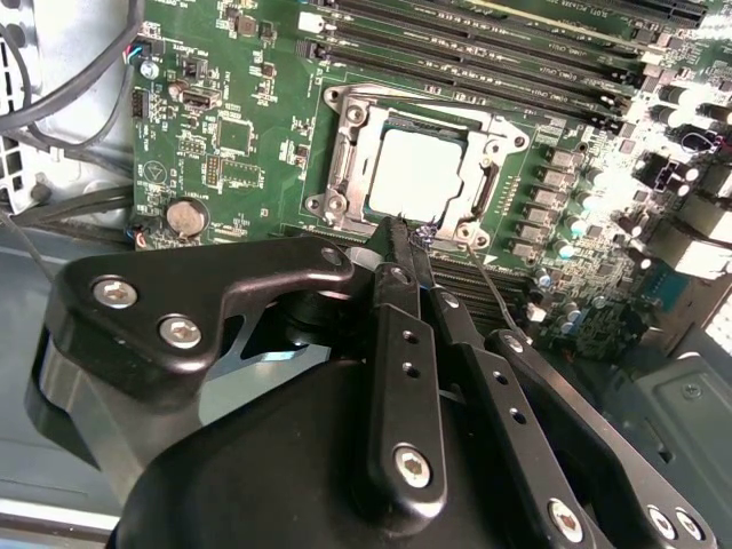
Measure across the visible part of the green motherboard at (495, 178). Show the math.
Actual size ≈ 29.7 cm
Edge pixels: (135, 178), (718, 178)
Size in the image = 718 - 135 = 583 px
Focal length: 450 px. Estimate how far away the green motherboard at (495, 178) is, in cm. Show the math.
Distance from the camera = focal length × actual size / size in the image = 450 × 29.7 / 583 = 22.9 cm
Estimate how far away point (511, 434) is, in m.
0.076
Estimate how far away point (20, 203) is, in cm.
24.7
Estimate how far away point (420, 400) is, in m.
0.077
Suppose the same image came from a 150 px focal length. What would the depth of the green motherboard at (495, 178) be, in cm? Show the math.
Distance from the camera = focal length × actual size / size in the image = 150 × 29.7 / 583 = 7.6 cm
